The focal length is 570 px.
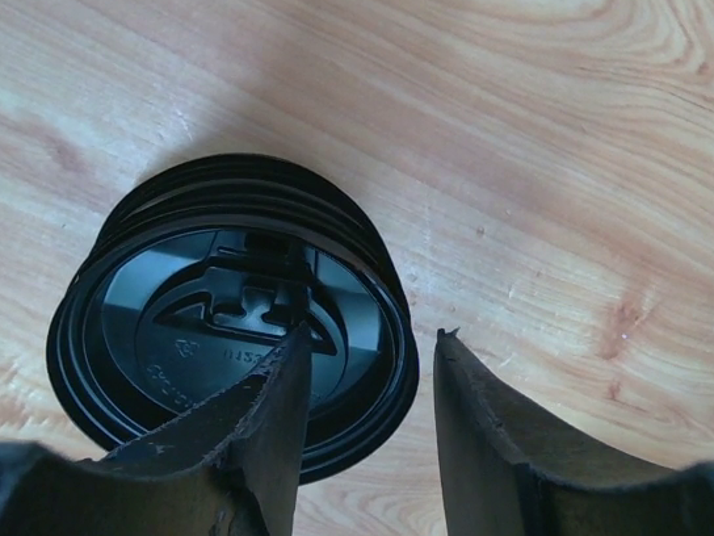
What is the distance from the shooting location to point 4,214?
17.6cm

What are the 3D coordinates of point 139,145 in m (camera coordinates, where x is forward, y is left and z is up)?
(0.175, 0.066, 0.037)

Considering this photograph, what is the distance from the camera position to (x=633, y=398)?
240 millimetres

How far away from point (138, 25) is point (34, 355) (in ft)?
0.370

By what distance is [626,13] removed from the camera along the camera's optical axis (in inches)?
7.17

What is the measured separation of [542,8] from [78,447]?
22.0 cm

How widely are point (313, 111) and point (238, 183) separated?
0.049m

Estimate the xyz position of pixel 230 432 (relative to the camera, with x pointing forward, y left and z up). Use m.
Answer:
(0.083, 0.018, -0.024)

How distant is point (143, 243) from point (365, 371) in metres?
0.065

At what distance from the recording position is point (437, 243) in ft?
0.659

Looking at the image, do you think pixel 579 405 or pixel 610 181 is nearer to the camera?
pixel 610 181

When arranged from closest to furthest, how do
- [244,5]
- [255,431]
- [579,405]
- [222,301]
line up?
[255,431]
[222,301]
[244,5]
[579,405]

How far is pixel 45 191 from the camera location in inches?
6.91

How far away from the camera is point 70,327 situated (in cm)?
13.8

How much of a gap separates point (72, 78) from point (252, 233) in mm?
80

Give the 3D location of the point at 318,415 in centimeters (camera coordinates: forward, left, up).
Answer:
(16.0, 1.1, -4.2)

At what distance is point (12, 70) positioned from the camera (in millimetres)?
163

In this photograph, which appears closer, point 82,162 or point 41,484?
point 41,484

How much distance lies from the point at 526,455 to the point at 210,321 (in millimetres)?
91

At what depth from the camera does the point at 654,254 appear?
216 mm

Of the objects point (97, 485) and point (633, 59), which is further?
point (633, 59)

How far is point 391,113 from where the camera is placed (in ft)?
0.599

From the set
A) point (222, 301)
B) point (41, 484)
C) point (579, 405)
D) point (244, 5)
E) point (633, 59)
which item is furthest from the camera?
point (579, 405)
